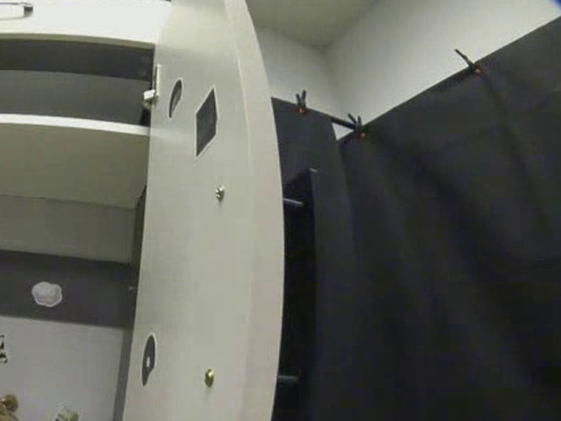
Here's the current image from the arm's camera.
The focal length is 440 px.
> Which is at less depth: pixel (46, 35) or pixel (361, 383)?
pixel (46, 35)
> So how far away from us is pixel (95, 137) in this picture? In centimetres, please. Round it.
49 cm
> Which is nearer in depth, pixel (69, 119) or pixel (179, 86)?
pixel (179, 86)
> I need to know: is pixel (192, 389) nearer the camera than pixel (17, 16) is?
yes
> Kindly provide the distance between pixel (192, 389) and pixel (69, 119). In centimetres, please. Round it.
41 cm
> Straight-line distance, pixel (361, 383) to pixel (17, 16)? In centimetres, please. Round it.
106 cm
